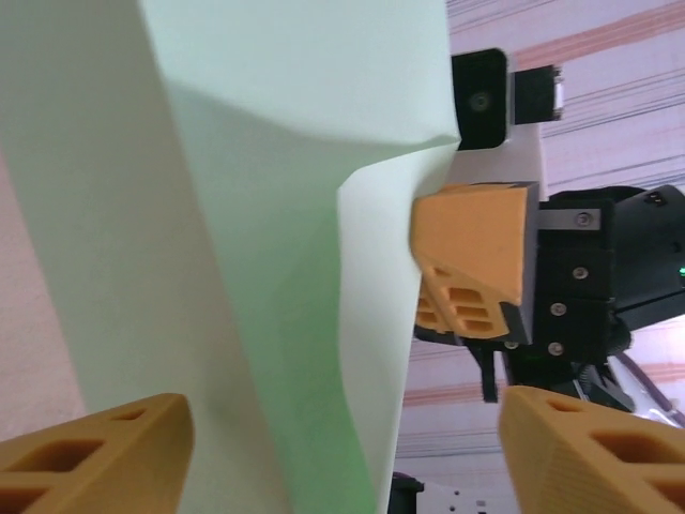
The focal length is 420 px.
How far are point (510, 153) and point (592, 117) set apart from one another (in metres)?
0.524

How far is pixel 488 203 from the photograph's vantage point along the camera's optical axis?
116 millimetres

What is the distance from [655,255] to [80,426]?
24.9 centimetres

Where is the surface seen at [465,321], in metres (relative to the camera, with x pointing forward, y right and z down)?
(0.144, 0.044, 0.023)

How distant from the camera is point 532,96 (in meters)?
0.181

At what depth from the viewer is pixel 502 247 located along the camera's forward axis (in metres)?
0.116

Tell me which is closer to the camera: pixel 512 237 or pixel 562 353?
pixel 512 237

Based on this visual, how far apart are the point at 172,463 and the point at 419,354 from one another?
70.0cm

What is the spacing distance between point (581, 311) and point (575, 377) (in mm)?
108

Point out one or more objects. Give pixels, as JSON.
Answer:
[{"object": "paper", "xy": [268, 162]}]

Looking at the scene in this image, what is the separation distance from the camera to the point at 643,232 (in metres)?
0.211

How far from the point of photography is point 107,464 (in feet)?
0.208

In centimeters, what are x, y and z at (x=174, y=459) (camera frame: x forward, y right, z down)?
(8.6, -3.4, 4.3)

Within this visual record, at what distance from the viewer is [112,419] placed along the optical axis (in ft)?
0.257

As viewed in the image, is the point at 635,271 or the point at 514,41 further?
the point at 514,41

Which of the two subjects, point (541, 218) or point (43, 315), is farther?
point (43, 315)

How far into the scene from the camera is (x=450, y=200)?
113 mm

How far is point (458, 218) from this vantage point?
0.370ft
